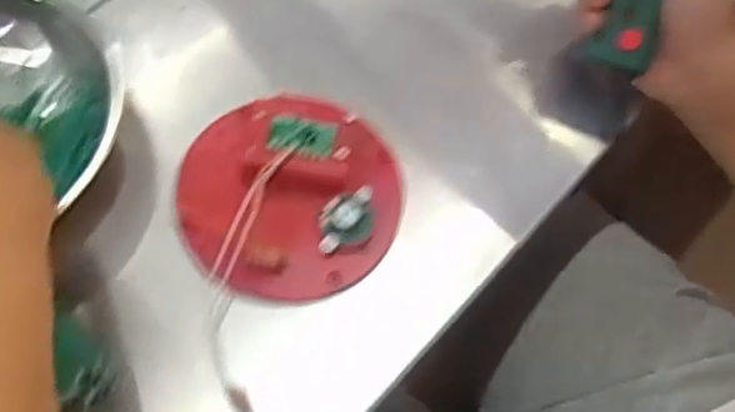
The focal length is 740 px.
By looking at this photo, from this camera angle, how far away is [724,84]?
1.331 feet

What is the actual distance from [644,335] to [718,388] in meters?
0.06

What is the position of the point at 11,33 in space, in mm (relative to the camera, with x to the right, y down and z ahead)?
(-210, -102, 438)

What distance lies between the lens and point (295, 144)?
15.89 inches

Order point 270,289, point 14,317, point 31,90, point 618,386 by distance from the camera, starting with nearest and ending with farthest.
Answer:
point 14,317 → point 270,289 → point 31,90 → point 618,386

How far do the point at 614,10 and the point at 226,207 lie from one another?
0.24m

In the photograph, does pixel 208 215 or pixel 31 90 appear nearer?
pixel 208 215

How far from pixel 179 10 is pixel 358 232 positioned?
0.20 meters

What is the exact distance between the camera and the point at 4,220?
28.9 centimetres

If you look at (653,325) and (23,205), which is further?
(653,325)

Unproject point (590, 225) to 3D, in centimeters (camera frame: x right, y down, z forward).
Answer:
(17.2, 1.5, 57.1)

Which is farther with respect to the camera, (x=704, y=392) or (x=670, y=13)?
(x=704, y=392)

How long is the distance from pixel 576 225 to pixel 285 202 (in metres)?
0.27

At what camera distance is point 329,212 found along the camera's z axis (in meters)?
0.40

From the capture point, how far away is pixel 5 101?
44.9 cm

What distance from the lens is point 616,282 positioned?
1.711ft

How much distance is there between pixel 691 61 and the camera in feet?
1.34

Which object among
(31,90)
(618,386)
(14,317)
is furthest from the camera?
(618,386)

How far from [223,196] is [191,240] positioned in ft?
0.09

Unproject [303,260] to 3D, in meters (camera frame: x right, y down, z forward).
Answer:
(-0.034, 0.029, 0.392)

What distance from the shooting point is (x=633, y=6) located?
41.4cm

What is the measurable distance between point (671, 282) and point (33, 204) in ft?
1.42

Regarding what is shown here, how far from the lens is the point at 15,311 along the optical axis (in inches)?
11.08
